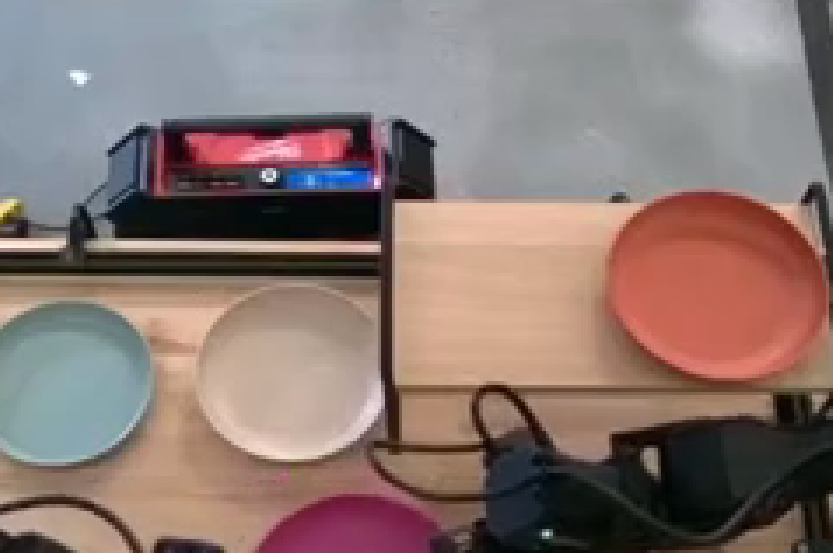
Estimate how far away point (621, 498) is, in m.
0.723
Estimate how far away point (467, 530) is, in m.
0.802
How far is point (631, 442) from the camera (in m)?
0.746
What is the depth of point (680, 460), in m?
0.714
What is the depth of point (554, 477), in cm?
70.5
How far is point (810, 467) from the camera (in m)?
0.689
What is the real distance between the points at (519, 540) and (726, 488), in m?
0.175
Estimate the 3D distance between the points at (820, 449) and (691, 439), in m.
0.077
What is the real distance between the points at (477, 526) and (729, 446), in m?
0.189
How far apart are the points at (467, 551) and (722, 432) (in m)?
0.195
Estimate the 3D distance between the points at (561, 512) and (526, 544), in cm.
11.5
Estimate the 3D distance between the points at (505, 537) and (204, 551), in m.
0.227
